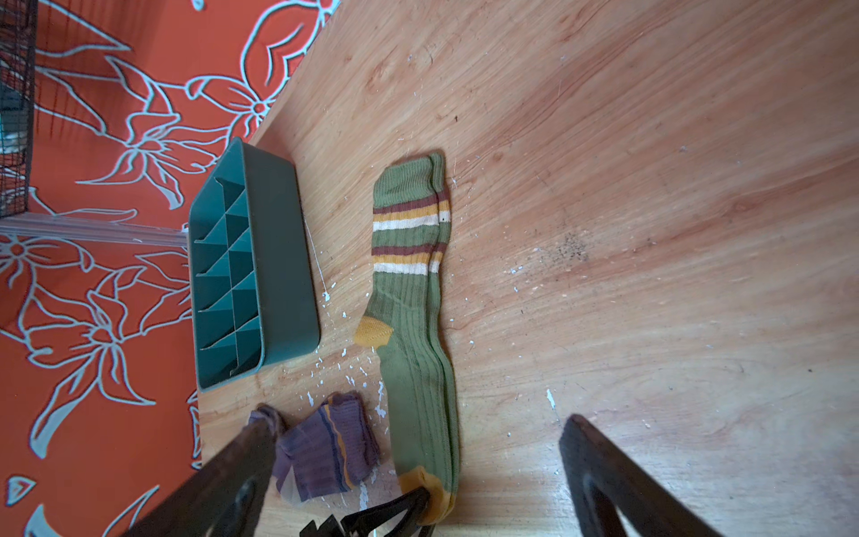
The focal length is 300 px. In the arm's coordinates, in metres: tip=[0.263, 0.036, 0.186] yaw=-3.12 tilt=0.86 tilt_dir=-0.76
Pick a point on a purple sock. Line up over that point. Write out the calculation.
Purple sock: pixel (325, 451)
Where the gripper would land: (562, 349)
Offset right in the picture ≈ -0.282 m
Offset up in the picture ≈ -0.147 m
Picture right, in the arm's axes = (cos(yaw), sin(yaw)) = (cos(-3.12), sin(-3.12)) = (-1.000, -0.022)
Picture up, in the arm's axes = (-sin(yaw), cos(yaw)) = (0.022, -1.000)
Move = offset right · picture right + offset up · picture up = -0.282 · (-1.000, -0.022) + (-0.147) · (0.022, -1.000) = (0.279, 0.153) m
Target = tip + move = (0.263, 0.036) + (0.279, 0.153) = (0.542, 0.189) m
Length of the move = √(0.279² + 0.153²) = 0.318 m
Lined up to begin with (within 0.02 m)? 0.318 ≥ 0.02, so no
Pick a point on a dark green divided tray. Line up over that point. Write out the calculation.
Dark green divided tray: pixel (278, 260)
Where the gripper would land: (562, 349)
Offset right in the picture ≈ -0.331 m
Offset up in the picture ≈ 0.081 m
Picture right, in the arm's axes = (cos(yaw), sin(yaw)) = (cos(-3.12), sin(-3.12)) = (-1.000, -0.022)
Picture up, in the arm's axes = (-sin(yaw), cos(yaw)) = (0.022, -1.000)
Move = offset right · picture right + offset up · picture up = -0.331 · (-1.000, -0.022) + 0.081 · (0.022, -1.000) = (0.333, -0.074) m
Target = tip + move = (0.263, 0.036) + (0.333, -0.074) = (0.596, -0.038) m
Length of the move = √(0.333² + (-0.074)²) = 0.341 m
Lined up to begin with (within 0.02 m)? 0.341 ≥ 0.02, so no
